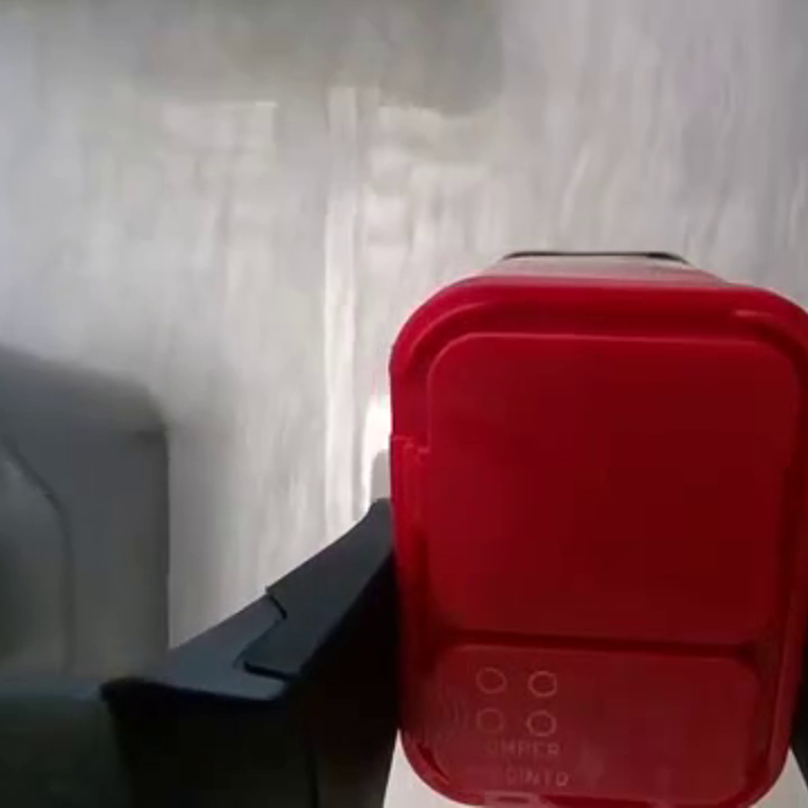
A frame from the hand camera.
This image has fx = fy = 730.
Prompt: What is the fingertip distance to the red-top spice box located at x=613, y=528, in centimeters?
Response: 3.3 centimeters

